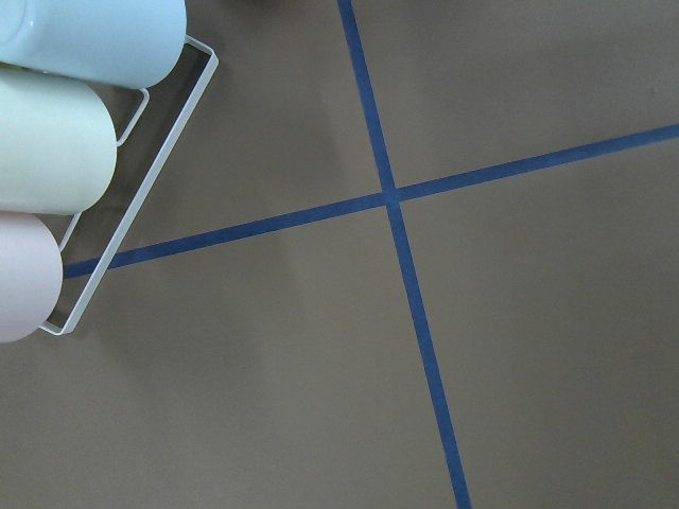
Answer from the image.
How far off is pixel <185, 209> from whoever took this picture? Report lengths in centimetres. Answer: 36.0
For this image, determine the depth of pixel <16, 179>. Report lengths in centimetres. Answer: 23.3
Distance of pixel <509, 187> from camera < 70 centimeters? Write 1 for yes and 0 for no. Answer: 1
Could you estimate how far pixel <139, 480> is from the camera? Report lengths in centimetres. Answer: 35.5
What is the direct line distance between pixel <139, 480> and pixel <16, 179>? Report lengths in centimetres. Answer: 23.2
